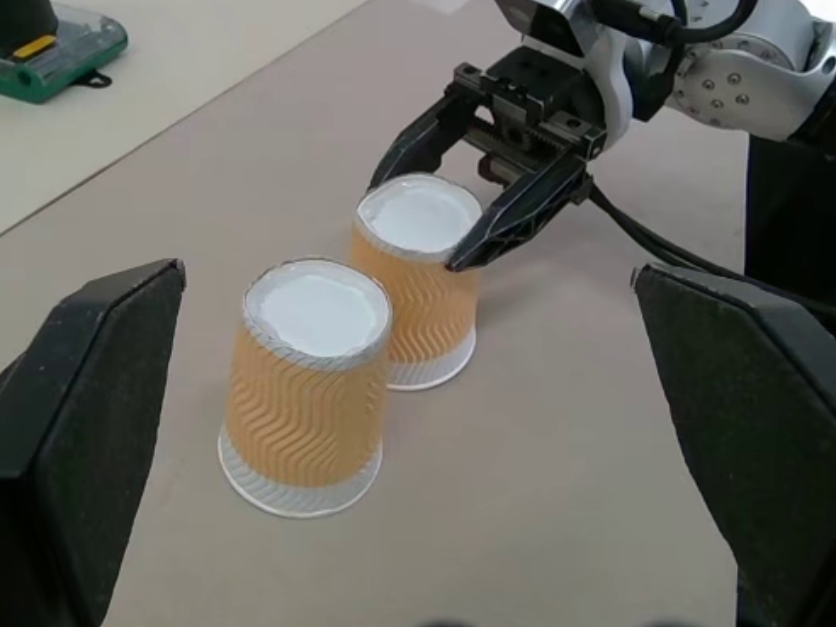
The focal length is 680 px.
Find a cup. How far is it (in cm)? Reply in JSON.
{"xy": [301, 439], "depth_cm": 23.5}
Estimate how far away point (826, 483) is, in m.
0.063
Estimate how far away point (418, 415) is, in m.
0.302
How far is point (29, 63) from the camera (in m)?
0.469
